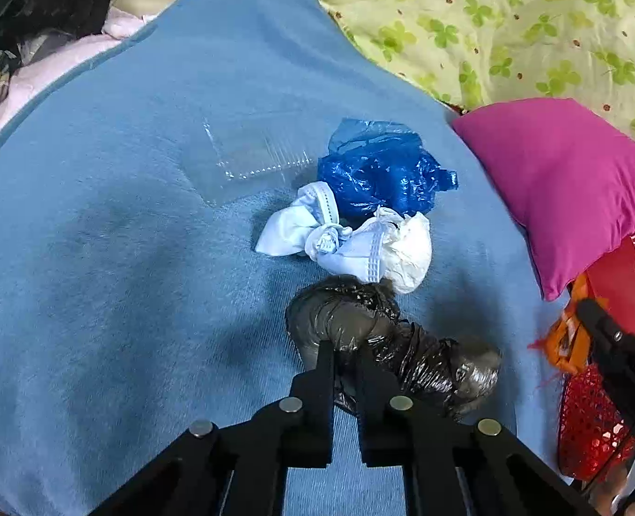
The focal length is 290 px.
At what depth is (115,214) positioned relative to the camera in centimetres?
15.1

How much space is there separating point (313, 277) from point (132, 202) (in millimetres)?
133

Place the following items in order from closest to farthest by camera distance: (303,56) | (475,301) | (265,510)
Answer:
(265,510) → (475,301) → (303,56)

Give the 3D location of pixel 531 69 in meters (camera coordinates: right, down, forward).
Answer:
(0.565, -0.536, 0.489)

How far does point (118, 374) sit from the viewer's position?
111 millimetres

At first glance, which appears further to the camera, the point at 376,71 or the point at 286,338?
the point at 376,71

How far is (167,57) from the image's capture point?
256mm

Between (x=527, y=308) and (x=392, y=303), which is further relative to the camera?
(x=527, y=308)

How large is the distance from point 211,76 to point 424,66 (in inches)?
23.87

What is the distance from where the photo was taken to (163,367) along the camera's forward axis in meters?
0.124

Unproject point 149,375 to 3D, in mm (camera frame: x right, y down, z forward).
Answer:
(-86, 57, 118)

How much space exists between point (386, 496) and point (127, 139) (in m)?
0.313

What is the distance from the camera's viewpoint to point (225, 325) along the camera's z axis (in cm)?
14.8

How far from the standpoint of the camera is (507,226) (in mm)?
336

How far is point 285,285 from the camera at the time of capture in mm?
175

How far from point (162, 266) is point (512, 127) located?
1.678 ft

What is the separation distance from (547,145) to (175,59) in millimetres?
529

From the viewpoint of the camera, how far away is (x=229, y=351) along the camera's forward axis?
0.466ft

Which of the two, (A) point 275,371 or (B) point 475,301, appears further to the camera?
(B) point 475,301

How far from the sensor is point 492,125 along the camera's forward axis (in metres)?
0.391

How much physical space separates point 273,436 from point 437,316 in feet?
0.585

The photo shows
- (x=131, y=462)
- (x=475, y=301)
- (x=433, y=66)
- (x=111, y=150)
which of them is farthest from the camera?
(x=433, y=66)

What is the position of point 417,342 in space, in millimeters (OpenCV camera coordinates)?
(47, 40, 125)
